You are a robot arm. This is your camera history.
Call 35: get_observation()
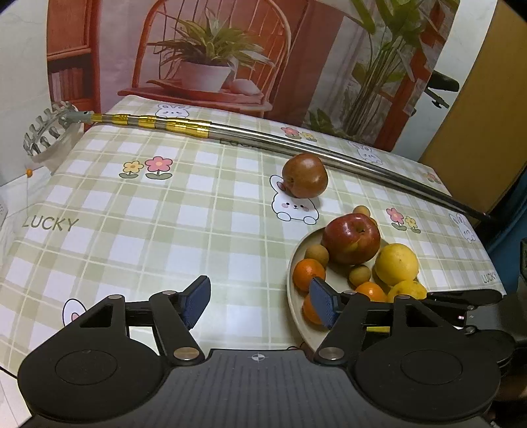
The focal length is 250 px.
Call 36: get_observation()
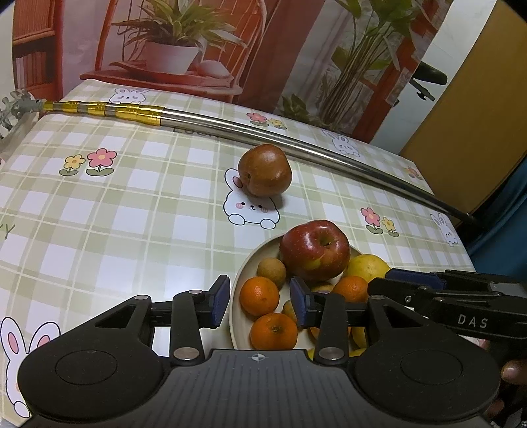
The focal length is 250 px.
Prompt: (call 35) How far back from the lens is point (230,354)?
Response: 62 millimetres

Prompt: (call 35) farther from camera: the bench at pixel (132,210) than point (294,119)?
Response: No

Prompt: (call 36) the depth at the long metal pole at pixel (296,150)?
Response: 391 millimetres

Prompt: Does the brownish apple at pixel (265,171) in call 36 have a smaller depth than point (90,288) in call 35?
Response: No

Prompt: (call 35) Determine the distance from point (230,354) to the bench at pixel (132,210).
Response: 264 millimetres

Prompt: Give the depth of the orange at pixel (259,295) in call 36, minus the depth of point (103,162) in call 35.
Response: -115 millimetres

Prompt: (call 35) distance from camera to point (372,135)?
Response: 779 millimetres

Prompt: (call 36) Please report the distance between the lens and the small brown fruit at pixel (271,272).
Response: 224 millimetres

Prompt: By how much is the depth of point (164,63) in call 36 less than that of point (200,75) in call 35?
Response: 80 millimetres

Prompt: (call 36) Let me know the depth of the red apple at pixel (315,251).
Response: 217 millimetres

